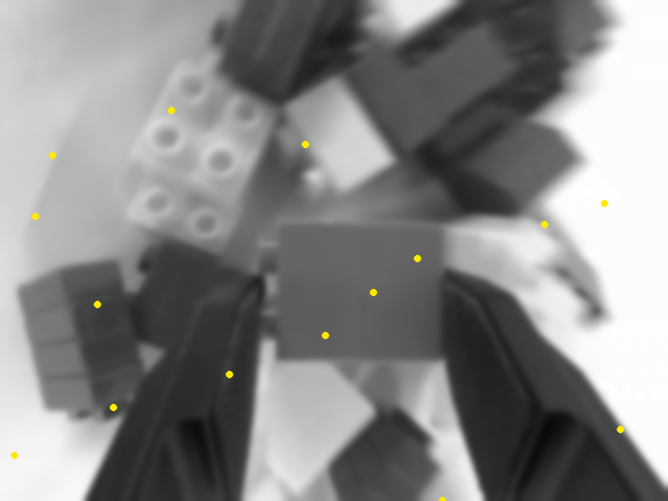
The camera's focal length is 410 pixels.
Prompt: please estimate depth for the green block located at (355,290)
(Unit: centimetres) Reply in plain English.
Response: I'd estimate 9.3 centimeters.

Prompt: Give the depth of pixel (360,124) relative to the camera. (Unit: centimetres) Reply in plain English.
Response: The camera is 11.1 centimeters from pixel (360,124).

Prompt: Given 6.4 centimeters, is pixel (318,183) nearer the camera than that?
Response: no

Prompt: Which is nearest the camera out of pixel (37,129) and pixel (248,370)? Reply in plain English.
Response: Should be pixel (248,370).

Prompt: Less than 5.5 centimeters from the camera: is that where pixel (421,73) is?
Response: no

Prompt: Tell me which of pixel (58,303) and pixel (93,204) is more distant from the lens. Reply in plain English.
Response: It's pixel (93,204).

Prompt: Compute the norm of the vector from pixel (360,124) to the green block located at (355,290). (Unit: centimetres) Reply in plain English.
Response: Roughly 4.7 centimeters.

